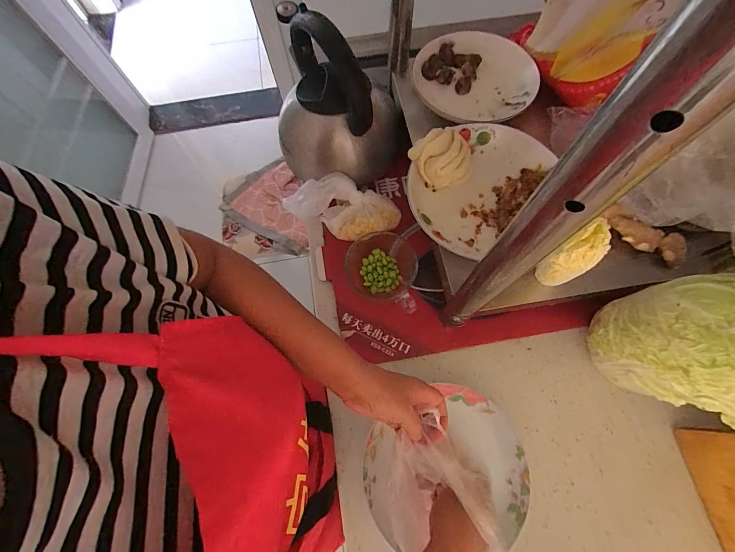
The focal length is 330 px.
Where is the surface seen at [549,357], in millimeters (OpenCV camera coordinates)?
(281, 125, 505)

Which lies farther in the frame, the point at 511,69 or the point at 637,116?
the point at 511,69

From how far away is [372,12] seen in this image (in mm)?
1439

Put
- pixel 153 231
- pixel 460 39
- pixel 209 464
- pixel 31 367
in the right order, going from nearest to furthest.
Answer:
pixel 31 367 < pixel 209 464 < pixel 153 231 < pixel 460 39

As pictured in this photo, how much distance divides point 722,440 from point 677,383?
16.0cm

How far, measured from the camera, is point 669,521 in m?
0.433

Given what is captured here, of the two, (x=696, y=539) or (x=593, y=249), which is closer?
(x=593, y=249)

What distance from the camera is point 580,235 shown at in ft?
1.099

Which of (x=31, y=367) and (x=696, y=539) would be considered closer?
(x=31, y=367)

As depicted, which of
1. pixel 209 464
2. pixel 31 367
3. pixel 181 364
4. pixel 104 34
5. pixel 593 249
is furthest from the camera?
pixel 104 34

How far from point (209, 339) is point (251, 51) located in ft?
5.403

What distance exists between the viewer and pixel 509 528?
0.408 metres

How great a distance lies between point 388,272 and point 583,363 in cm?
32.8

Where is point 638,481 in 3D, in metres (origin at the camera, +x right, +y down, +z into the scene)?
(0.374, 0.282, 0.449)

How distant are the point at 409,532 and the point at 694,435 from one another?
15.68 inches

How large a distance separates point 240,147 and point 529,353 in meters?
1.528

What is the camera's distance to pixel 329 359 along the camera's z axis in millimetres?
332

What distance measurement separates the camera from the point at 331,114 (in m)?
0.484

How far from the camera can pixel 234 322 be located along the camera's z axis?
11.56 inches

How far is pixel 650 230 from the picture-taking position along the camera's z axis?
1.419ft

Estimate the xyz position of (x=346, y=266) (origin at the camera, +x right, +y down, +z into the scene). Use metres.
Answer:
(-0.034, -0.015, 0.534)

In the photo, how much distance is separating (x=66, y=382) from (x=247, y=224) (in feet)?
2.482

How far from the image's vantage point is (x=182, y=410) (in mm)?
213
